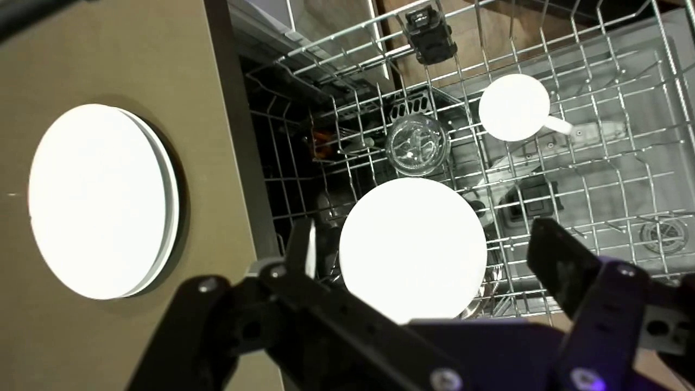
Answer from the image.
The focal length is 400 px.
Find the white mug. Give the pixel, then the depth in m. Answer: (515, 107), 0.495 metres
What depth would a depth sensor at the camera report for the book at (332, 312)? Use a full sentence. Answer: This photo doesn't show any book.
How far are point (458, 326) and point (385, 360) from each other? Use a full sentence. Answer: Measured point to point, point (458, 326) and point (385, 360) are 0.029 metres apart.
